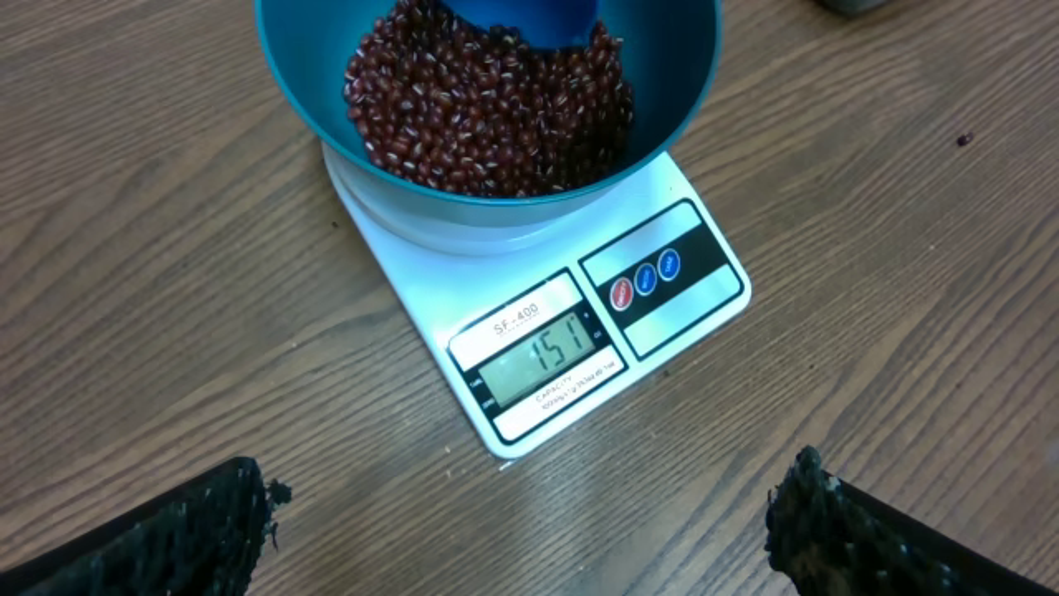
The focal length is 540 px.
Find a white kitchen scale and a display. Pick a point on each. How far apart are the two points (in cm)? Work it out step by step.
White kitchen scale: at (586, 292), depth ≈ 25.4 cm
Display: at (553, 348), depth ≈ 24.7 cm
Offset across the image ≈ 3.0 cm
Depth offset = 25.4 − 24.7 = 0.7 cm
Straight-line distance = √(offset across the image² + depth offset²) = √(3.0² + 0.7²) = 3.1 cm
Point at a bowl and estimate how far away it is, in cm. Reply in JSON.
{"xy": [310, 30], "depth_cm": 21.1}
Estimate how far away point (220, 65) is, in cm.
28.7
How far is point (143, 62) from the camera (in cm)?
28.3
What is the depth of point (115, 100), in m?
0.28
